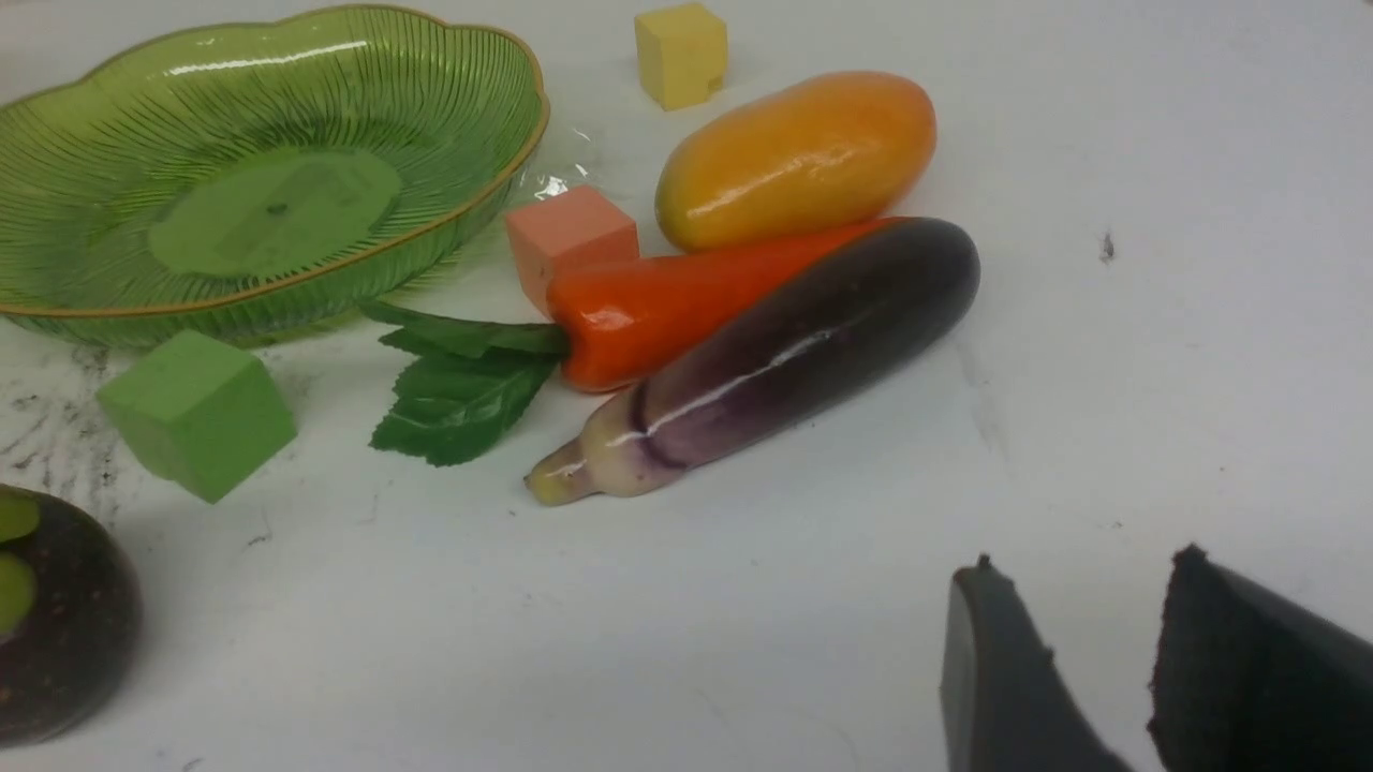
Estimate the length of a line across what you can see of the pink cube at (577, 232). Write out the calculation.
Actual size ≈ 4.4 cm
Endpoints: (518, 270), (617, 207)
Size in the image = √((617 - 518)² + (270 - 207)²) = 117 px
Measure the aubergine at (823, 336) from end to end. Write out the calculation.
Actual size ≈ 15.5 cm
Endpoints: (578, 499), (971, 239)
Size in the image = √((971 - 578)² + (499 - 239)²) = 471 px
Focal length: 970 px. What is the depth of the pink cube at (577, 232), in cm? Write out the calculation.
Distance = focal length × actual size / size in the image = 970 × 4.4 / 117 = 36.5 cm
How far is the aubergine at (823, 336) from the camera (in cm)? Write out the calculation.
Distance = focal length × actual size / size in the image = 970 × 15.5 / 471 = 31.9 cm
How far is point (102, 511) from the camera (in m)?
0.30
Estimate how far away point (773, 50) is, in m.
0.53
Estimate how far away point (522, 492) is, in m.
0.30
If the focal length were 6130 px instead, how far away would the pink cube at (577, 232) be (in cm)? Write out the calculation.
Distance = focal length × actual size / size in the image = 6130 × 4.4 / 117 = 230.5 cm
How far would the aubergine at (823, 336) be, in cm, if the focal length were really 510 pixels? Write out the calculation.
Distance = focal length × actual size / size in the image = 510 × 15.5 / 471 = 16.8 cm
